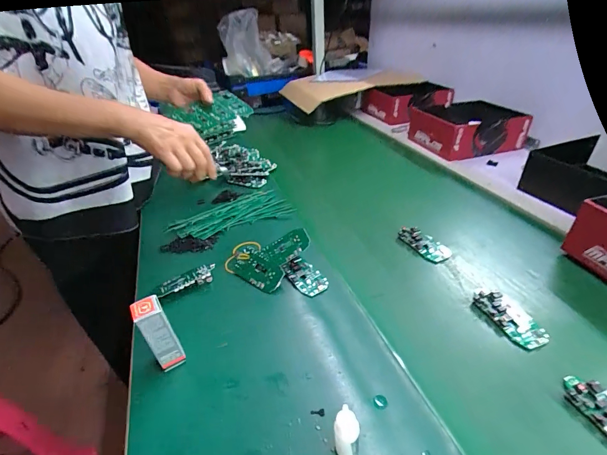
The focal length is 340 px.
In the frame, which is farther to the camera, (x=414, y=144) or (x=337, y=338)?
(x=414, y=144)

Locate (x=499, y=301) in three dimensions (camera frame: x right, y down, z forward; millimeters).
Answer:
(266, 101, 458)

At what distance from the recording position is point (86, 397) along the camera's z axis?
1.39 m

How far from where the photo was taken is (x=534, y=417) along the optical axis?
0.35 meters

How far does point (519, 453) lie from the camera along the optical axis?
32.8cm

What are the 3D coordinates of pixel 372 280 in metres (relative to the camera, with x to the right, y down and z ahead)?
(0.120, 0.093, 0.590)

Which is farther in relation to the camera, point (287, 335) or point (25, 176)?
point (25, 176)

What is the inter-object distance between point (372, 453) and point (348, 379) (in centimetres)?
7.5

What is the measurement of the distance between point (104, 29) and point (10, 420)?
0.87 m

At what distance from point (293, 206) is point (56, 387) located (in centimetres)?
140.3

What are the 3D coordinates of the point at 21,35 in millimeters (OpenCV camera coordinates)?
(-418, -285, 501)

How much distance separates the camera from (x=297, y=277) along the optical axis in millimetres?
509

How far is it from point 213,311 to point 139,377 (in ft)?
0.40

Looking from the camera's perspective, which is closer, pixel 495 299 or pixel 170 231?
pixel 495 299

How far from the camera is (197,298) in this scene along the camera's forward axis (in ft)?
1.65

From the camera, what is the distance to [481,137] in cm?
83.3

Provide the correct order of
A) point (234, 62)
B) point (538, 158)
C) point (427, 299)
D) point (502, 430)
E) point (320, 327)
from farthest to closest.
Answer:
1. point (234, 62)
2. point (538, 158)
3. point (427, 299)
4. point (320, 327)
5. point (502, 430)

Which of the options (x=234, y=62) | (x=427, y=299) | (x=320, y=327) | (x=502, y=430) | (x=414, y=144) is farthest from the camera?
(x=234, y=62)

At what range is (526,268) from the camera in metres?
0.52

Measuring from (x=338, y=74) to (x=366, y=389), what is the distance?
125.2cm

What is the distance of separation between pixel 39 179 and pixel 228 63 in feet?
3.92

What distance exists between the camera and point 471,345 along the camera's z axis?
1.402ft

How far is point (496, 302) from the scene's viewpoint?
45.7 centimetres
